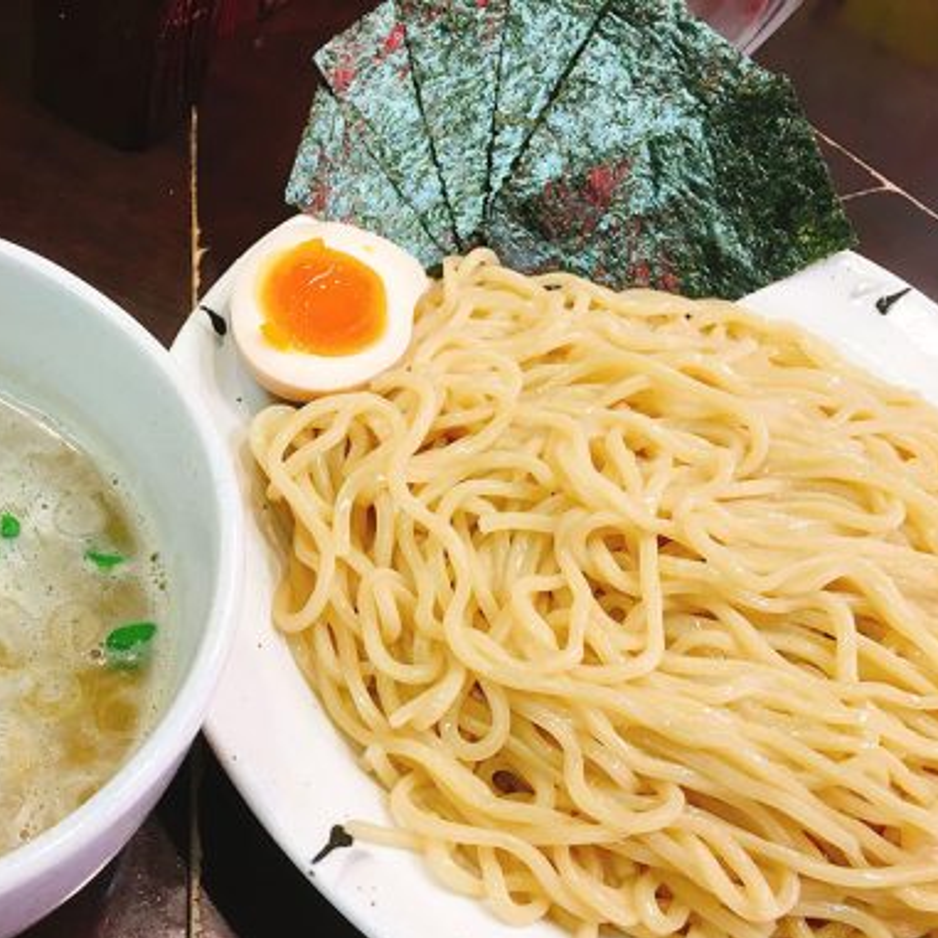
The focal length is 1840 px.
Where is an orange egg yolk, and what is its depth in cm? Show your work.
Position in the image: (321, 301)
Opposite edges: (262, 286), (385, 316)
Span in pixels = sqrt((385 - 262)^2 + (316 - 286)^2) = 127 px
True span ≈ 3.1 cm
Distance = focal length * true span / span in pixels = 1840 * 3.1 / 127 = 44.9 cm
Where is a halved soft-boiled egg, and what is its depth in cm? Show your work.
Position in the image: (323, 308)
Opposite edges: (240, 348), (419, 264)
Span in pixels = sqrt((419 - 240)^2 + (348 - 264)^2) = 198 px
True span ≈ 4.8 cm
Distance = focal length * true span / span in pixels = 1840 * 4.8 / 198 = 44.6 cm
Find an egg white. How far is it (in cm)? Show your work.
Position in the image: (323, 368)
Opposite edges: (242, 358), (417, 262)
Span in pixels = sqrt((417 - 242)^2 + (358 - 262)^2) = 200 px
True span ≈ 4.8 cm
Distance = focal length * true span / span in pixels = 1840 * 4.8 / 200 = 44.2 cm
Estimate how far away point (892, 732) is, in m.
0.400
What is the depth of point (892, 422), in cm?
45.2
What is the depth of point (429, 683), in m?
0.411
